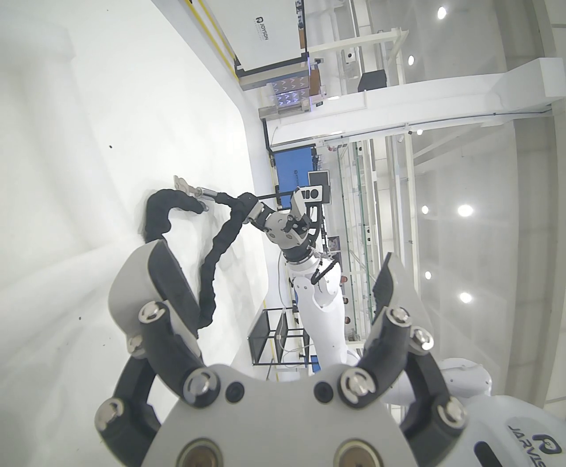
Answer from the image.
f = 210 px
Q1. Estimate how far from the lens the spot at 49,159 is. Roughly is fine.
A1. Approx. 13 centimeters.

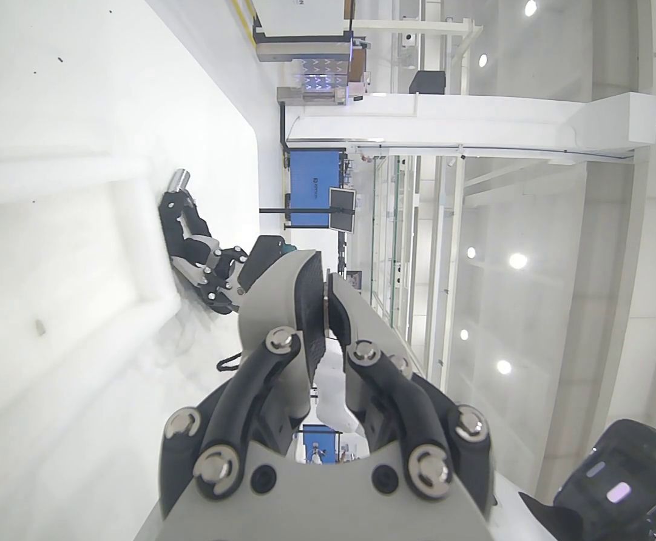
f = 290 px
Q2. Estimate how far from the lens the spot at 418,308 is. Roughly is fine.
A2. Approx. 582 centimeters.

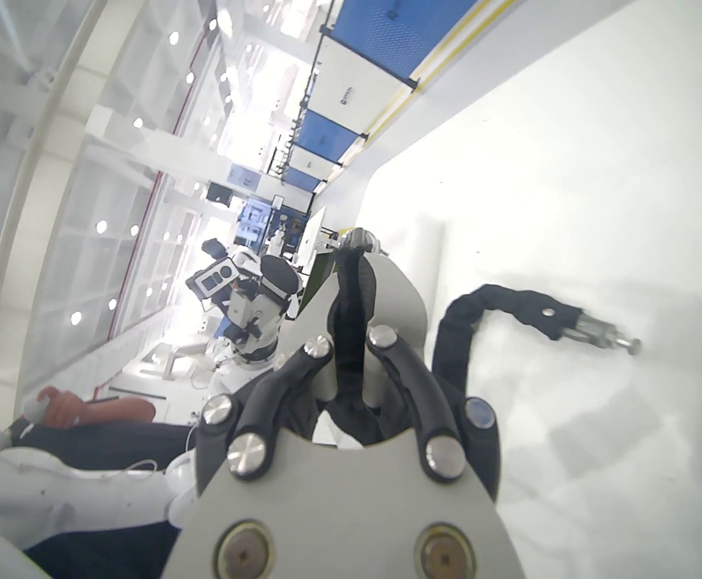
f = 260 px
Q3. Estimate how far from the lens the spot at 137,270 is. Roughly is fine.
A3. Approx. 509 centimeters.

